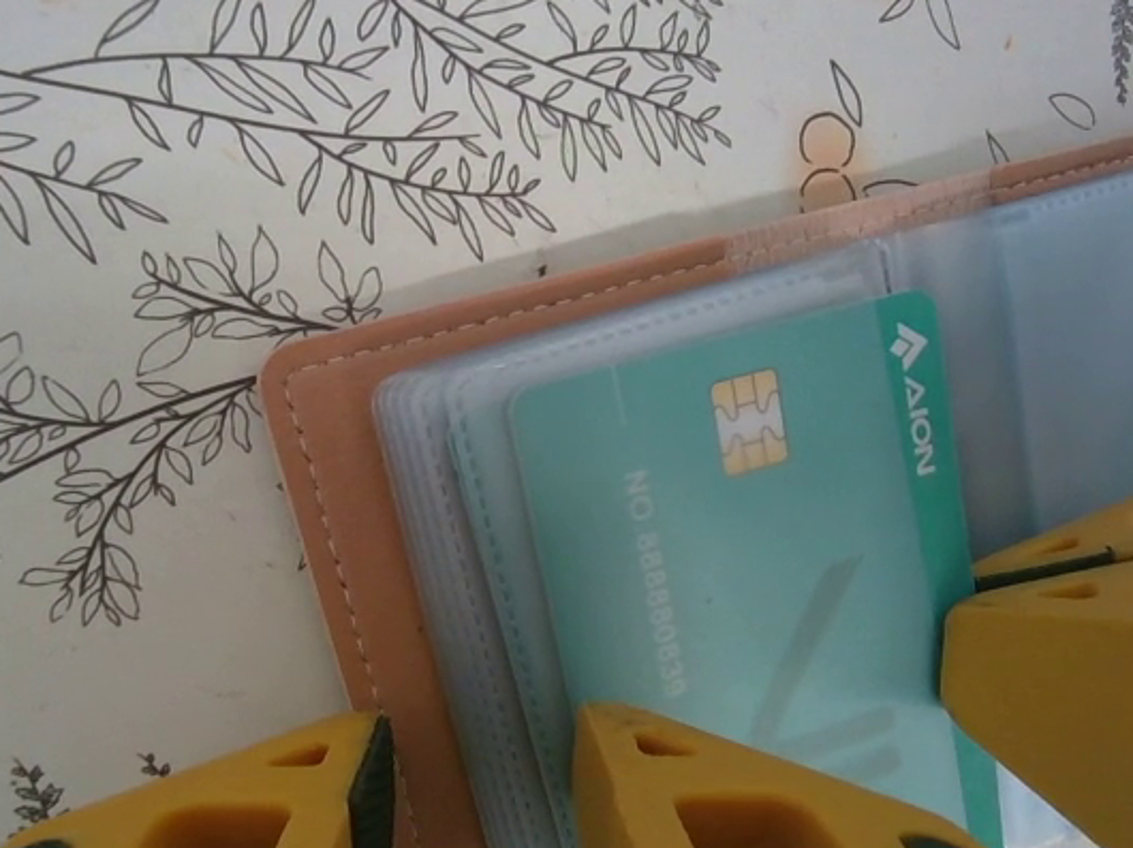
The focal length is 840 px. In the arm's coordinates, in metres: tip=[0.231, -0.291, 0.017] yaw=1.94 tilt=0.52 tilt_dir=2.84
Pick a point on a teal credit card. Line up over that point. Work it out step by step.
Teal credit card: at (732, 543)
Going straight down, the gripper lands at: (470, 735)
Offset right in the image ≈ 0.030 m
Offset up in the image ≈ 0.022 m
Image right, in the arm's axes = (cos(yaw), sin(yaw)) = (cos(1.94), sin(1.94)) = (-0.361, 0.933)
Image up, in the arm's axes = (-sin(yaw), cos(yaw)) = (-0.933, -0.361)
Move = offset right * image right + offset up * image up = 0.030 * (-0.361, 0.933) + 0.022 * (-0.933, -0.361) = (-0.031, 0.020) m
Target = tip + move = (0.231, -0.291) + (-0.031, 0.020) = (0.200, -0.271) m
Distance to move = sqrt((-0.031)^2 + 0.020^2) = 0.037 m
Lined up before moving (within 0.02 m)? 0.037 >= 0.02, so no
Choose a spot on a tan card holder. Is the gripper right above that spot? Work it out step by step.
Tan card holder: at (326, 543)
Going straight down, the gripper lands at: (470, 735)
Offset right in the image ≈ -0.015 m
Offset up in the image ≈ 0.023 m
Image right, in the arm's axes = (cos(yaw), sin(yaw)) = (cos(1.94), sin(1.94)) = (-0.361, 0.933)
Image up, in the arm's axes = (-sin(yaw), cos(yaw)) = (-0.933, -0.361)
Move = offset right * image right + offset up * image up = -0.015 * (-0.361, 0.933) + 0.023 * (-0.933, -0.361) = (-0.016, -0.022) m
Target = tip + move = (0.231, -0.291) + (-0.016, -0.022) = (0.215, -0.313) m
Distance to move = sqrt((-0.016)^2 + (-0.022)^2) = 0.027 m
Lined up (within 0.02 m)? 0.027 >= 0.02, so no
